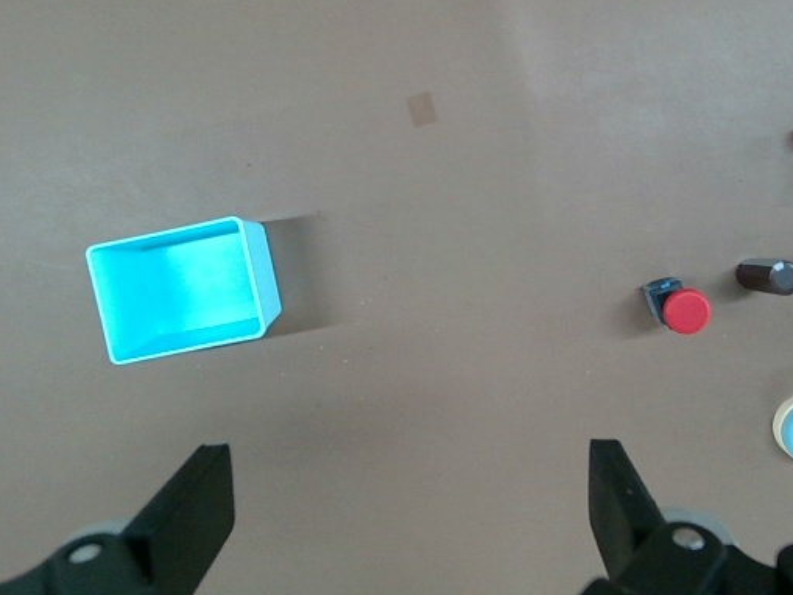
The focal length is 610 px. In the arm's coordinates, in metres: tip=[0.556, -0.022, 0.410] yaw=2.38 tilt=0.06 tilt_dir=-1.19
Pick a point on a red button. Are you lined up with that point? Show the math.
Red button: at (680, 309)
Going straight down, the gripper lands at: (467, 265)
Error right in the image ≈ 0.178 m
Error up in the image ≈ -0.029 m
Image right, in the arm's axes = (cos(yaw), sin(yaw)) = (cos(2.38), sin(2.38)) = (-0.724, 0.690)
Image up, in the arm's axes = (-sin(yaw), cos(yaw)) = (-0.690, -0.724)
Move = error right × image right + error up × image up = 0.178 × (-0.724, 0.690) + (-0.029) × (-0.690, -0.724) = (-0.109, 0.144) m
Goal = tip + move = (0.556, -0.022) + (-0.109, 0.144) = (0.447, 0.122) m
Distance to move = √((-0.109)² + 0.144²) = 0.181 m
Lined up (within 0.02 m)? 0.181 ≥ 0.02, so no
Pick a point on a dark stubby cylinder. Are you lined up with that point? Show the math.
Dark stubby cylinder: at (770, 276)
Going straight down, the gripper lands at: (467, 265)
Error right in the image ≈ 0.261 m
Error up in the image ≈ -0.006 m
Image right, in the arm's axes = (cos(yaw), sin(yaw)) = (cos(2.38), sin(2.38)) = (-0.724, 0.690)
Image up, in the arm's axes = (-sin(yaw), cos(yaw)) = (-0.690, -0.724)
Move = error right × image right + error up × image up = 0.261 × (-0.724, 0.690) + (-0.006) × (-0.690, -0.724) = (-0.185, 0.184) m
Goal = tip + move = (0.556, -0.022) + (-0.185, 0.184) = (0.371, 0.162) m
Distance to move = √((-0.185)² + 0.184²) = 0.261 m
Lined up (within 0.02 m)? 0.261 ≥ 0.02, so no
